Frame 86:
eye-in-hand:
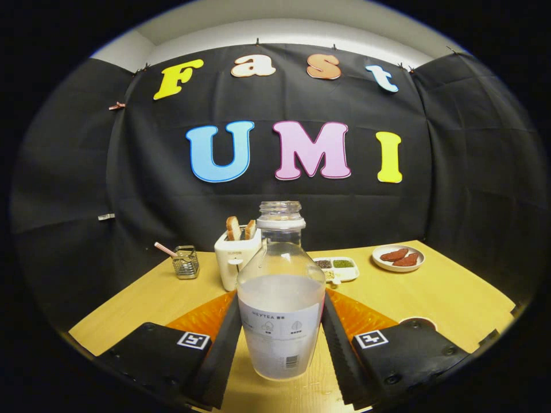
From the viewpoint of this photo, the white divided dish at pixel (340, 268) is 54.5 centimeters away.
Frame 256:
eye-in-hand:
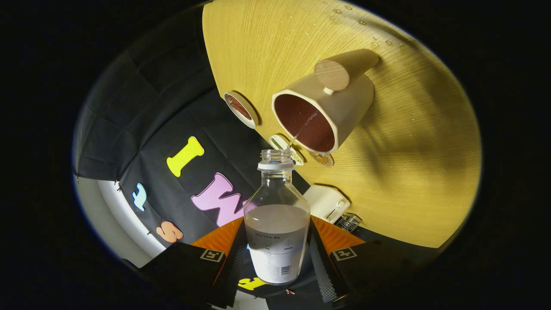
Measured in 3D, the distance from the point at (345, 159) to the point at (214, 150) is 73.6 centimeters.
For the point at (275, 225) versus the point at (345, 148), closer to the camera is the point at (275, 225).
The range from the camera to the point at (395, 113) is 11.5 centimeters.
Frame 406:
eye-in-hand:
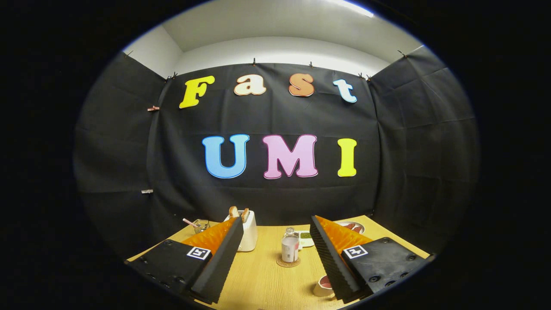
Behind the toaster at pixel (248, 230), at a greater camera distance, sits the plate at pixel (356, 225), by 14.7 centimeters.
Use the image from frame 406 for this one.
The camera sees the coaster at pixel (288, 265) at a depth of 38.5 centimeters.
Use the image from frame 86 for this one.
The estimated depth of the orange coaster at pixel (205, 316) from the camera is 8.9 centimeters.
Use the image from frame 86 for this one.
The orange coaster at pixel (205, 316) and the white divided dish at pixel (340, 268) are 54.3 centimeters apart.
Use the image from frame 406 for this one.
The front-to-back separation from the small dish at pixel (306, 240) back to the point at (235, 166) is 26.4 centimeters.
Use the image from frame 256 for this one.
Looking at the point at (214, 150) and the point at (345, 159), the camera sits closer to the point at (345, 159).
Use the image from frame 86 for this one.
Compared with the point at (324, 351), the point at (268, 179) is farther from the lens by 57.2 centimeters.
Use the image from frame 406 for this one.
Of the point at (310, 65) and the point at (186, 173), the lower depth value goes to the point at (186, 173).
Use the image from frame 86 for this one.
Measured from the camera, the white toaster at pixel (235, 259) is 44.9 centimeters away.
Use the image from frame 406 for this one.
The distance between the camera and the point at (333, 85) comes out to 94.9 centimeters.
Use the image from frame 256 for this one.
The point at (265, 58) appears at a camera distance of 20.0 centimeters.
